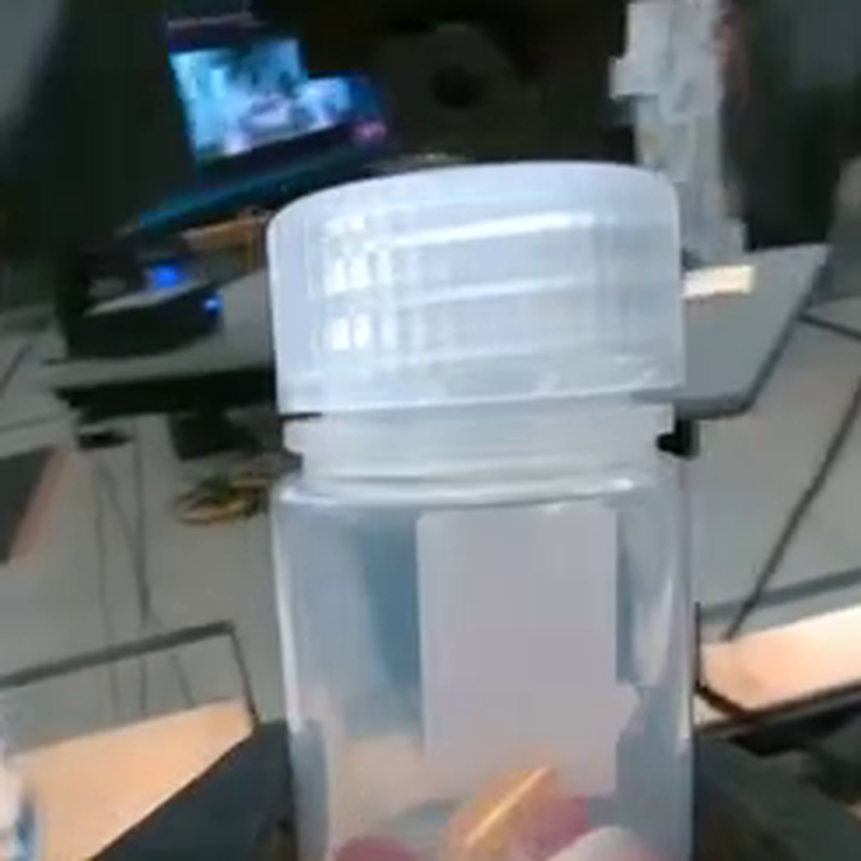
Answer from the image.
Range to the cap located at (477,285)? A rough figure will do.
0.07 metres

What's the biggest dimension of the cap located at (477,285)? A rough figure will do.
0.03 metres

